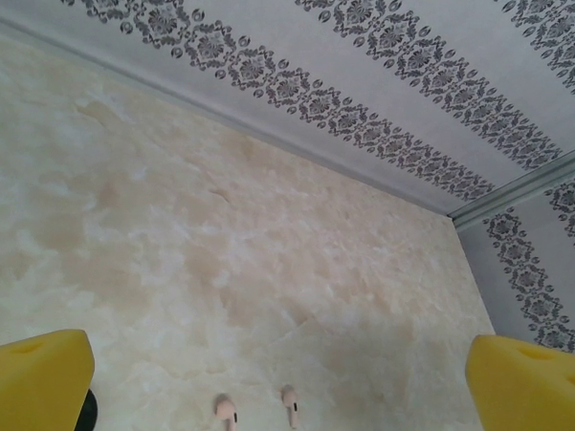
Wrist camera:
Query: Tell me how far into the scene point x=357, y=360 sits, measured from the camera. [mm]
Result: 458 millimetres.
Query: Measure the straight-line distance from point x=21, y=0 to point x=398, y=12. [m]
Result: 0.406 metres.
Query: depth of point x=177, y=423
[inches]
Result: 11.7 inches.
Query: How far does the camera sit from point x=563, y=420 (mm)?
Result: 64 millimetres.
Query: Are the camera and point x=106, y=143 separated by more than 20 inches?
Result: No.
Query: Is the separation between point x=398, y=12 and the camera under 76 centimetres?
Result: Yes.
